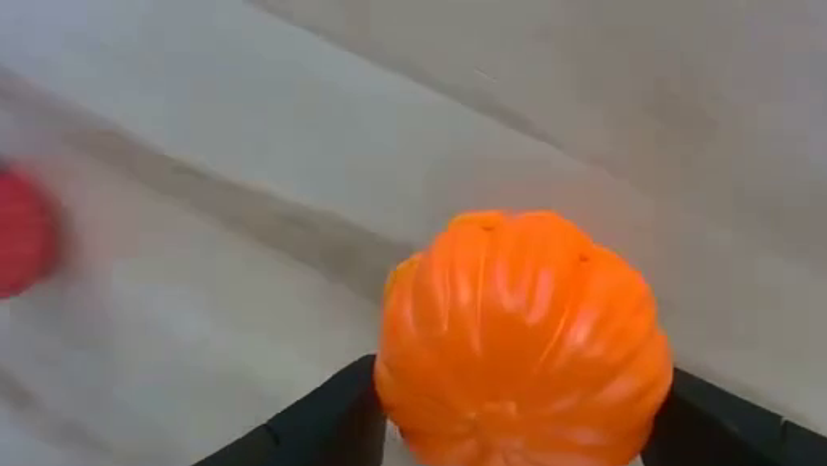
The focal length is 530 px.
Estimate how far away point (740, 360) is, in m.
0.118
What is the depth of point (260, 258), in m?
0.143
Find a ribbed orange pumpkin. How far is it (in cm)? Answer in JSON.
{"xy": [523, 378], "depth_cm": 8.3}
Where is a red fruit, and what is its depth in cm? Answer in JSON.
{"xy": [7, 220], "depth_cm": 14.1}
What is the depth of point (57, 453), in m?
0.195
